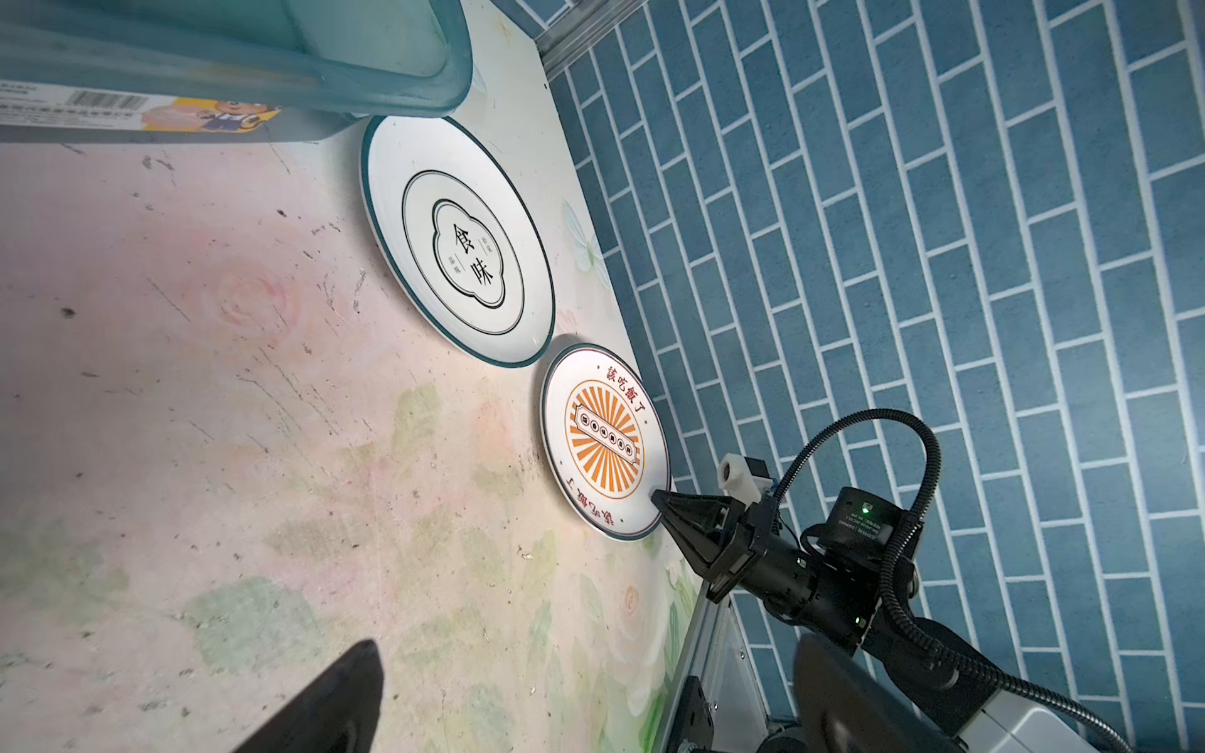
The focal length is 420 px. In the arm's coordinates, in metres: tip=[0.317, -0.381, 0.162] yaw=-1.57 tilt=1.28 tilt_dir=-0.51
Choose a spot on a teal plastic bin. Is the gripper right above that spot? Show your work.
Teal plastic bin: pixel (152, 69)
Going straight down, the gripper lands at: (263, 653)
Gap right in the image ≈ -0.104 m
Gap up in the image ≈ 0.117 m
Image right, in the arm's axes = (cos(yaw), sin(yaw)) = (cos(-1.57), sin(-1.57)) = (0.001, -1.000)
Image up, in the arm's axes = (-sin(yaw), cos(yaw)) = (1.000, 0.001)
Move = gap right × image right + gap up × image up = -0.104 × (0.001, -1.000) + 0.117 × (1.000, 0.001) = (0.117, 0.104) m
Goal = tip + move = (0.317, -0.381) + (0.117, 0.104) = (0.434, -0.277) m
Distance to move = √(0.117² + 0.104²) = 0.157 m
Lined up (within 0.02 m)? 0.157 ≥ 0.02, so no
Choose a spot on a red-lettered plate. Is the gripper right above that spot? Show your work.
Red-lettered plate: pixel (604, 435)
Going straight down, the gripper lands at: (263, 653)
Gap right in the image ≈ 0.249 m
Gap up in the image ≈ 0.186 m
Image right, in the arm's axes = (cos(yaw), sin(yaw)) = (cos(-1.57), sin(-1.57)) = (0.001, -1.000)
Image up, in the arm's axes = (-sin(yaw), cos(yaw)) = (1.000, 0.001)
Move = gap right × image right + gap up × image up = 0.249 × (0.001, -1.000) + 0.186 × (1.000, 0.001) = (0.186, -0.249) m
Goal = tip + move = (0.317, -0.381) + (0.186, -0.249) = (0.503, -0.630) m
Distance to move = √(0.186² + (-0.249)²) = 0.311 m
Lined up (within 0.02 m)? 0.311 ≥ 0.02, so no
